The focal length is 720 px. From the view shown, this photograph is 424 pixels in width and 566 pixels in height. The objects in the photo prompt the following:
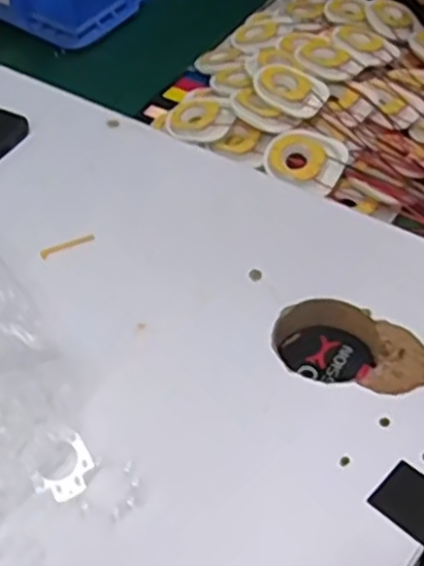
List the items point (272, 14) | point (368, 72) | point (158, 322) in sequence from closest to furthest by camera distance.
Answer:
point (158, 322), point (368, 72), point (272, 14)

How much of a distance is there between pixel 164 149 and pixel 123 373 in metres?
0.221

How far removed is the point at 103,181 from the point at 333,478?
0.943 feet

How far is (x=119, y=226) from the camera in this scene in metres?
0.511

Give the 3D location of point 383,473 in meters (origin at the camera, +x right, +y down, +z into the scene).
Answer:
(0.085, 0.096, 0.376)

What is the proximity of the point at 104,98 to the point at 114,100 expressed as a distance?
0.014 m

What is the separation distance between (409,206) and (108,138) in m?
0.240

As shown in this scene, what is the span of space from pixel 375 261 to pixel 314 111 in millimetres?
155

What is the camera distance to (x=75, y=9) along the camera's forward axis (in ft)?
2.389

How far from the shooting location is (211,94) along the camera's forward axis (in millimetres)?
607

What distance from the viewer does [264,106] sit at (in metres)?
0.565

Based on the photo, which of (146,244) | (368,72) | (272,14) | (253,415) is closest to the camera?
(253,415)

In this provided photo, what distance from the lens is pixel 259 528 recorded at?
35.6 centimetres

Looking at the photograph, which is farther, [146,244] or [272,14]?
[272,14]

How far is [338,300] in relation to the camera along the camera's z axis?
452 millimetres

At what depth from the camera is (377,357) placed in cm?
44.1

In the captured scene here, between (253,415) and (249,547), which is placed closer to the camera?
(249,547)

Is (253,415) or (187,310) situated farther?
(187,310)

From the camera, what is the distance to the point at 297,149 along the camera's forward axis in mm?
551

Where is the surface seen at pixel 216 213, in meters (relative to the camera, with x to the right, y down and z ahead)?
(0.003, -0.049, 0.513)

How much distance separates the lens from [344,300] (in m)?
0.452

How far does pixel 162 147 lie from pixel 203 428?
0.264 metres

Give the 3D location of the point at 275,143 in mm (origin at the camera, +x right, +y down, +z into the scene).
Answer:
(47, -106, 552)
